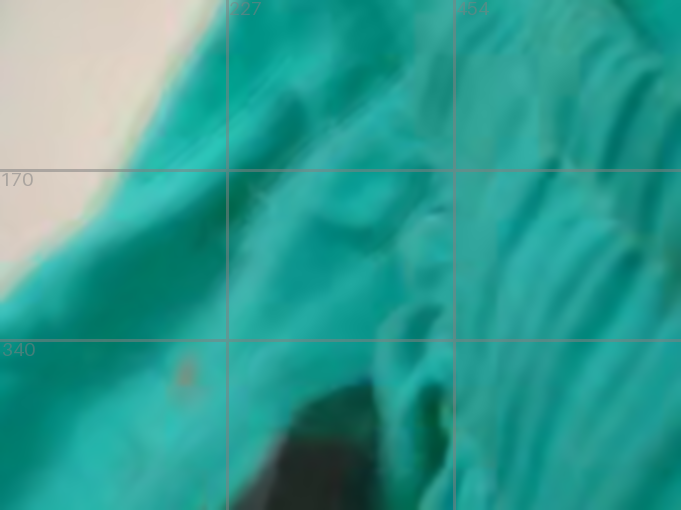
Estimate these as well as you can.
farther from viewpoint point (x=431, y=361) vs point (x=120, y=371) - point (x=120, y=371)
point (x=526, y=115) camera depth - 7.4 cm
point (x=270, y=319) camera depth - 12.1 cm
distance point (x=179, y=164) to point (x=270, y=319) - 2.6 cm
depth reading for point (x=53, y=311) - 13.8 cm
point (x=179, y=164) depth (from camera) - 13.5 cm
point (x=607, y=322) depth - 6.0 cm
